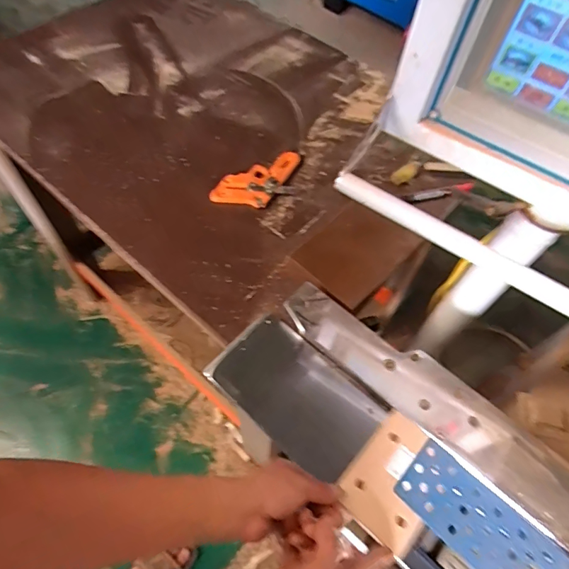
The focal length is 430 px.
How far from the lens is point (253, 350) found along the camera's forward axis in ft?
2.04

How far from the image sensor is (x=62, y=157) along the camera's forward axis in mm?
808

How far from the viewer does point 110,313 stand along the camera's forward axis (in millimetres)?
1564

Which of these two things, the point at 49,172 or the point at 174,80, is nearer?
the point at 49,172

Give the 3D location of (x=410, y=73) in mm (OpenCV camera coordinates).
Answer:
(127, -211, 433)

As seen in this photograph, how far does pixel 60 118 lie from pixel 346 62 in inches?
25.01

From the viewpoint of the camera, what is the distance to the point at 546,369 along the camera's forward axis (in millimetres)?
1011

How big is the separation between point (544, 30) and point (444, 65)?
8.5cm

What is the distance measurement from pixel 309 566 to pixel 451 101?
485 mm

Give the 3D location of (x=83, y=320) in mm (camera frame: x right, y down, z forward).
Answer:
(-720, 128, 1544)

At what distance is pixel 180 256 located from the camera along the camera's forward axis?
2.314 ft

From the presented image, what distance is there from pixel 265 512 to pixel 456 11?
0.51m

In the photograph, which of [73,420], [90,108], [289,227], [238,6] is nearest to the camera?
[289,227]

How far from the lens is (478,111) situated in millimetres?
424

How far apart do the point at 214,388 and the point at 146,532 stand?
1063mm

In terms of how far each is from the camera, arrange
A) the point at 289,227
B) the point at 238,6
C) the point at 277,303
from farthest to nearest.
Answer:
the point at 238,6
the point at 289,227
the point at 277,303

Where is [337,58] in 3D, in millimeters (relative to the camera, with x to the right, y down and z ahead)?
(123, -529, 1010)

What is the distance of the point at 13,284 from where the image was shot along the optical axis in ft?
5.59

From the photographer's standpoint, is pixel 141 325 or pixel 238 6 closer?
pixel 238 6

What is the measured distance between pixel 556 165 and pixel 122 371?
138.9 centimetres

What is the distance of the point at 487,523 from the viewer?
469 millimetres

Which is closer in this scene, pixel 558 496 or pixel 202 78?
pixel 558 496

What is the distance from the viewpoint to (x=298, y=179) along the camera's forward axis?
32.13 inches
